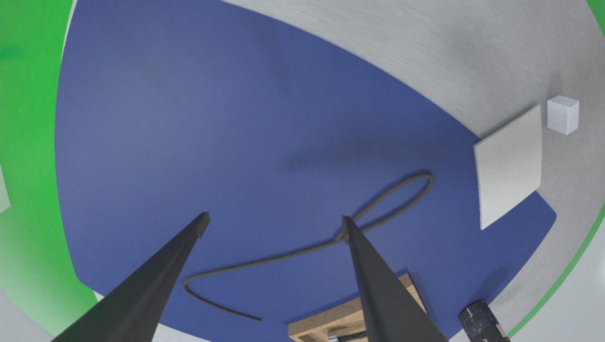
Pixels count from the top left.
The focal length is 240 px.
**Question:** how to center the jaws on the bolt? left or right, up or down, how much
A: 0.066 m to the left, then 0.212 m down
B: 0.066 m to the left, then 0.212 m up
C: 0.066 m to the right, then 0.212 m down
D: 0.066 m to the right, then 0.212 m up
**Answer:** C

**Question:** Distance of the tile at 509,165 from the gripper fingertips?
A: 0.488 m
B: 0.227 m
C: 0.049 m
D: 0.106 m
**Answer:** B

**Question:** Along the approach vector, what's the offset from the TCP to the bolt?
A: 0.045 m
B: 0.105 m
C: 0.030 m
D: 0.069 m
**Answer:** A

